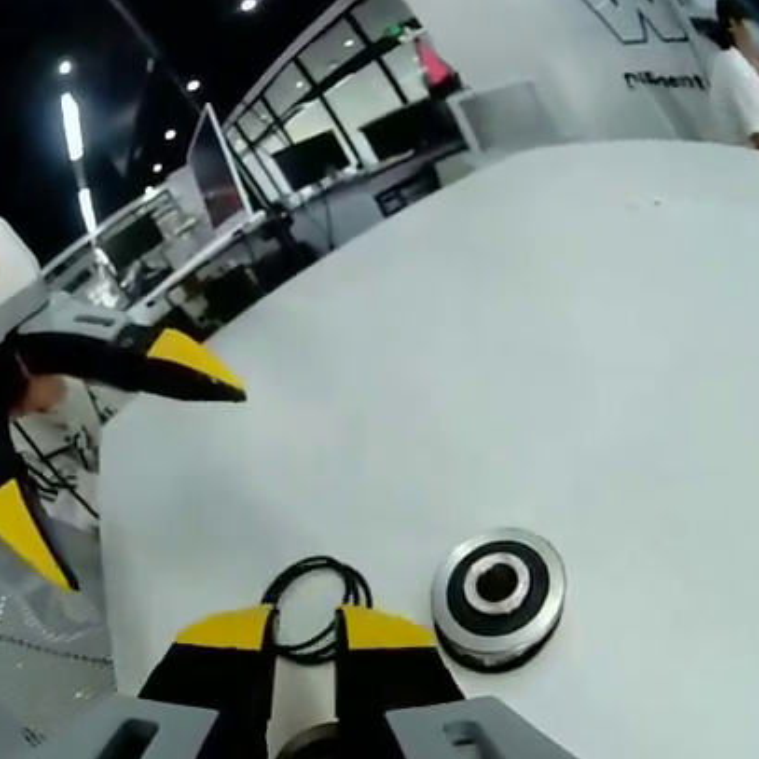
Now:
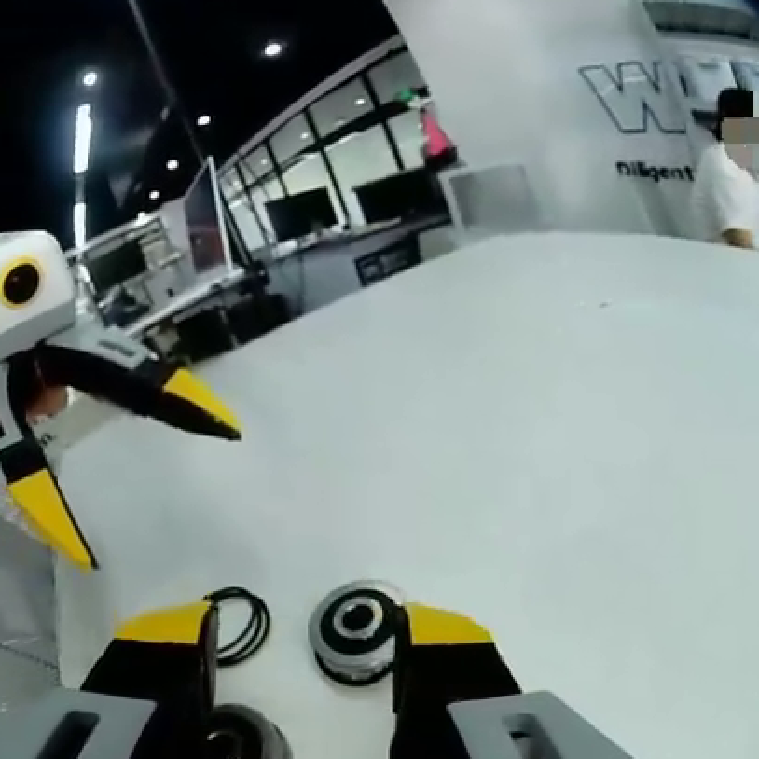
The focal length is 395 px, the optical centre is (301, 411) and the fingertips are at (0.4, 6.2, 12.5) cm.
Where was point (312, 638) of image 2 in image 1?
[436, 614]
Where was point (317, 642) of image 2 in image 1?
[444, 619]
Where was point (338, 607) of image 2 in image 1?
[467, 569]
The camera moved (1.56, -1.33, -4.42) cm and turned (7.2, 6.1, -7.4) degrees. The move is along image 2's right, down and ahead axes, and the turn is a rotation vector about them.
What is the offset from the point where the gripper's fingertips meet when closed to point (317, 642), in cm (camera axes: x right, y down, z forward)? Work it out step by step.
Match in image 1: (444, 619)
Lens distortion: too large to triangulate
Depth ≈ 13.6 cm
Right of the camera ≈ 0.6 cm
Down from the camera ≈ 9.1 cm
Offset = (right, down, depth) - fingertips = (0.6, 9.1, 13.6) - (0.4, 6.2, 12.5) = (0.2, 2.9, 1.1) cm
Between the fingers? no
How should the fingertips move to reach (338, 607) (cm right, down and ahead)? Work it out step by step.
Match in image 1: (467, 569)
Lens distortion: too large to triangulate
Depth ≈ 14.6 cm
Right of the camera ≈ 1.5 cm
Down from the camera ≈ 8.0 cm
Offset = (right, down, depth) - fingertips = (1.5, 8.0, 14.6) - (0.4, 6.2, 12.5) = (1.1, 1.8, 2.1) cm
Between the fingers? no
